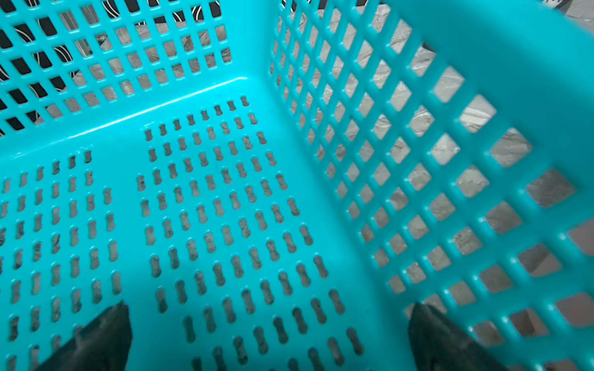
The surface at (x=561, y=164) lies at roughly 7.2 centimeters from the camera.
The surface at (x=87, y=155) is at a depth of 18.1 centimeters.
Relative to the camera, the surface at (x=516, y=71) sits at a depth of 7.2 centimeters.
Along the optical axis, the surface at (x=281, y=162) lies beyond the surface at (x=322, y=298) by 3.2 centimeters.
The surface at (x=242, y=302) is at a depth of 14.7 centimeters.
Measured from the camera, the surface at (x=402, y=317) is 14.0 centimeters away.
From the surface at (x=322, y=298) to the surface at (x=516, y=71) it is 11.5 centimeters.
